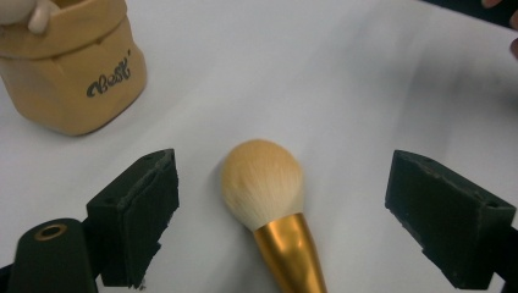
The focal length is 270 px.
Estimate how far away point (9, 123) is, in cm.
17.7
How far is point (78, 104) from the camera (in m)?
0.157
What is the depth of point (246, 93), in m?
0.215
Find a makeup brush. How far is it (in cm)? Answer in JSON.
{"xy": [262, 173], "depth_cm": 14.0}
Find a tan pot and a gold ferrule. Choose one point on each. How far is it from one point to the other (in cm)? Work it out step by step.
Tan pot: at (72, 68), depth ≈ 14.3 cm
Gold ferrule: at (282, 237), depth ≈ 13.1 cm
Difference across the image ≈ 14.3 cm
Depth difference = 14.3 - 13.1 = 1.2 cm
Distance = sqrt(difference across the image^2 + depth difference^2) = sqrt(14.3^2 + 1.2^2) = 14.4 cm
